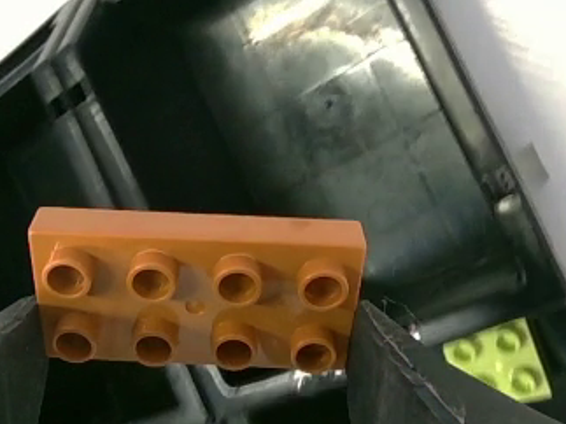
Looking at the spot at (28, 120) and the spot at (400, 146), the camera sits closer to the spot at (400, 146).
In this image, the depth of the spot at (226, 167) is roughly 290 millimetres.
From the viewpoint of this photo, the spot at (60, 328) is 131 millimetres away.
The spot at (121, 69) sits 259 millimetres from the camera.
